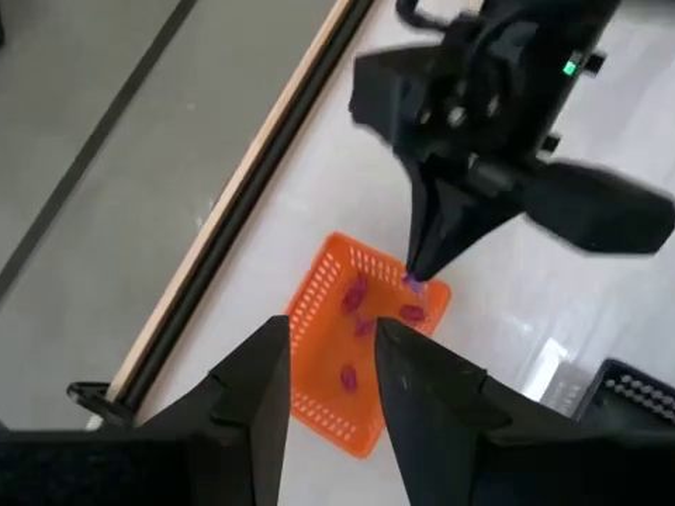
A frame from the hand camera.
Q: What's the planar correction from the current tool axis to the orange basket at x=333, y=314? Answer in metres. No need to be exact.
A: Right 0.03 m, down 0.14 m
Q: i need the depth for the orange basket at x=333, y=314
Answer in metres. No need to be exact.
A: About 0.43 m
